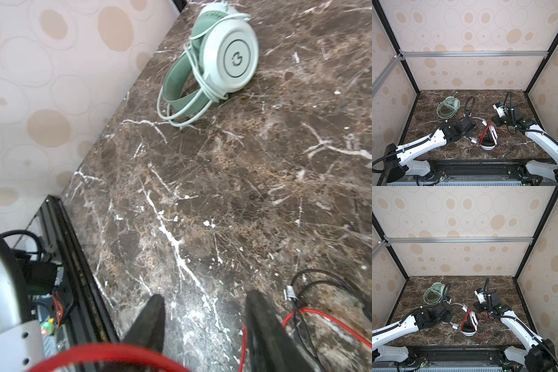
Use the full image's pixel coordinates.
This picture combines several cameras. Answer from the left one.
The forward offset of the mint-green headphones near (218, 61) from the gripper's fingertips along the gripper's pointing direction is 12.3 in.
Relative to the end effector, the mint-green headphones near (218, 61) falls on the right.
